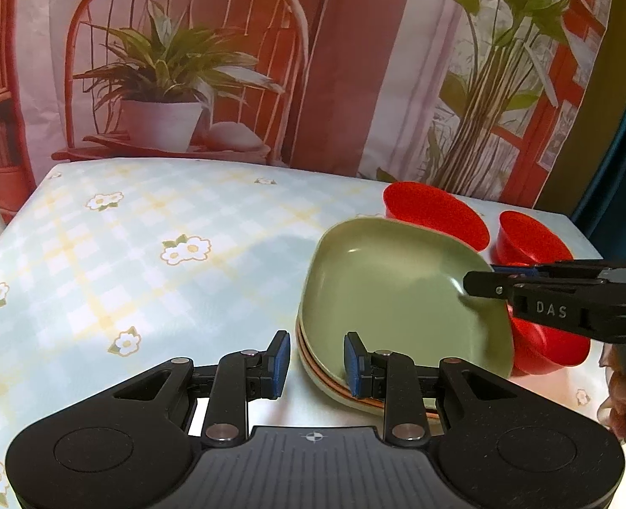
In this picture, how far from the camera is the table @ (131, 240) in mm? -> 252 millimetres
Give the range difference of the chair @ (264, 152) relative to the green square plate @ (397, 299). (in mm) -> 261 millimetres
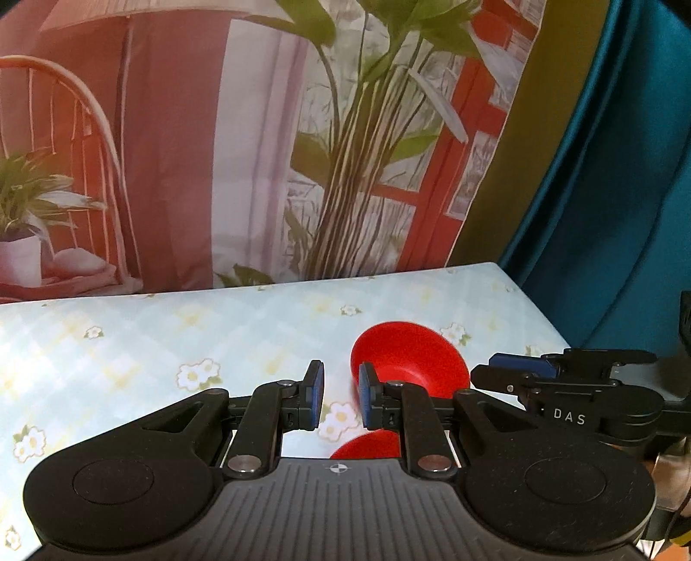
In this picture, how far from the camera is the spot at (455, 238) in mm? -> 504 millimetres
